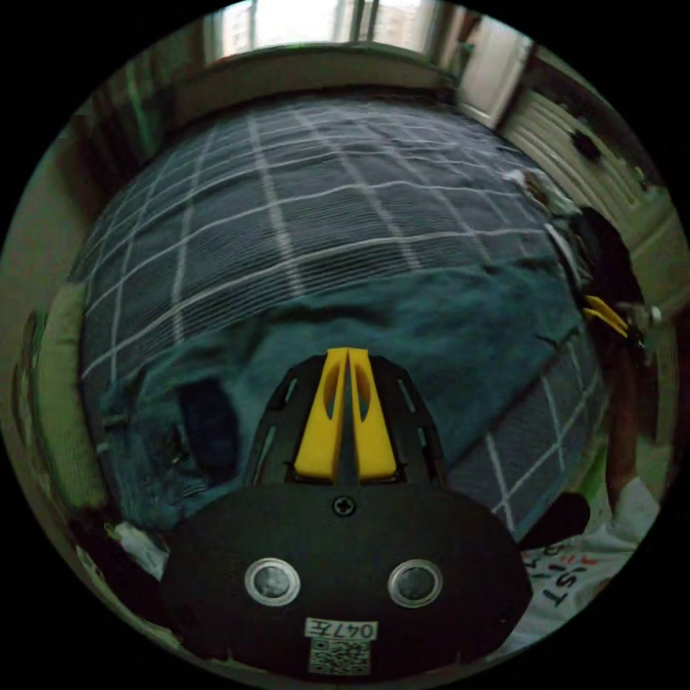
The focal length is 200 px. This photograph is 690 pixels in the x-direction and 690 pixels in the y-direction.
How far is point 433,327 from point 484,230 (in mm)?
348

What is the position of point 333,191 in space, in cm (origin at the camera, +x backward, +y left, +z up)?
(-32.9, 3.1, 31.5)

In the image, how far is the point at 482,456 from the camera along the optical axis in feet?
0.773

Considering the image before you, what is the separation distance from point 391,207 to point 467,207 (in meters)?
0.232

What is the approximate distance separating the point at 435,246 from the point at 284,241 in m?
0.263

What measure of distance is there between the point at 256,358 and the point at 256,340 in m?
0.023

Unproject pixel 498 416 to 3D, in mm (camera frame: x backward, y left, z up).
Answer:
(-246, -224, -99)

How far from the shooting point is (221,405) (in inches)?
8.20

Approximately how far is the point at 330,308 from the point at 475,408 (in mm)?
237

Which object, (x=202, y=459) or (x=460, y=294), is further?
(x=460, y=294)

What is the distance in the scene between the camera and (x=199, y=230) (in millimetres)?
285

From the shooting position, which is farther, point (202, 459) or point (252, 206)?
point (252, 206)

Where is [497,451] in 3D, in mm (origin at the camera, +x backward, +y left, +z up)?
(-240, -228, -154)

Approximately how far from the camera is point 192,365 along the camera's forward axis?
215 millimetres

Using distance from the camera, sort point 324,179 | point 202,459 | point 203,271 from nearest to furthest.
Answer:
point 202,459
point 203,271
point 324,179

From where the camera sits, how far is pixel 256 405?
212 mm

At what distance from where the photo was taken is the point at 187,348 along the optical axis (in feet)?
0.726

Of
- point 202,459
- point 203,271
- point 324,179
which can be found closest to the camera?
point 202,459

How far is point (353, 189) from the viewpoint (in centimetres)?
33.7

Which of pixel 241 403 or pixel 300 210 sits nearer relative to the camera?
pixel 241 403

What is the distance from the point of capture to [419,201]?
13.94 inches

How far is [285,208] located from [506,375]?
469 millimetres

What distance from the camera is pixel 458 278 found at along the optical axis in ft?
0.934
